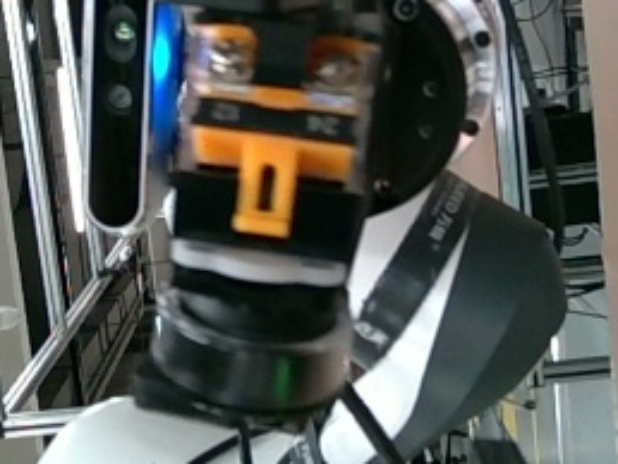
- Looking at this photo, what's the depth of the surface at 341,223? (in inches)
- The depth is 10.4 in.
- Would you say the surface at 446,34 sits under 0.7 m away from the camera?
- yes
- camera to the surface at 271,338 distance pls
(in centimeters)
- Approximately 27.7 cm.
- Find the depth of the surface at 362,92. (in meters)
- Maybe 0.259 m.
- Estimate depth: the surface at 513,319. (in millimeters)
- Looks like 401 mm.
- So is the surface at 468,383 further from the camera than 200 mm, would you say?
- yes
